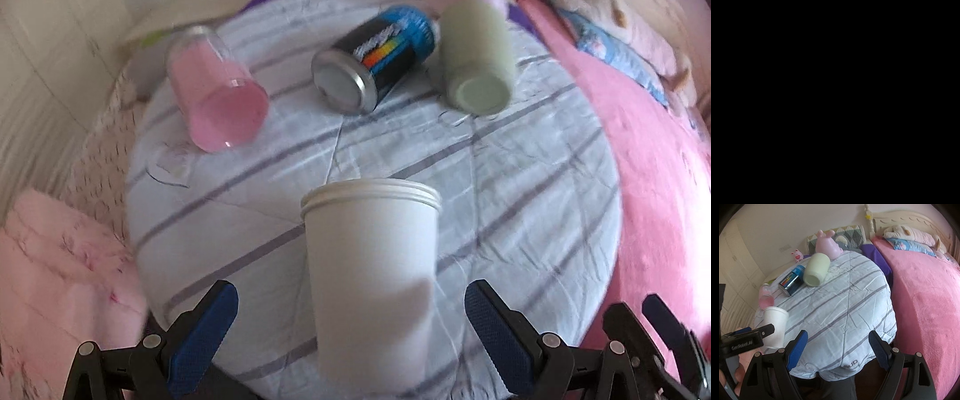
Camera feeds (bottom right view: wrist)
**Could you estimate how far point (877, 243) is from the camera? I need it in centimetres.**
77.0 cm

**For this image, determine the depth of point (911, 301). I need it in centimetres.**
33.4 cm

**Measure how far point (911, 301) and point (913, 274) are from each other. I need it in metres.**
0.228 m

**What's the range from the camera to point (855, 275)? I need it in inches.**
10.4 in

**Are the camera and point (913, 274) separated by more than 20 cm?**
Yes

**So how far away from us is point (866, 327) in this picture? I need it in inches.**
6.8 in

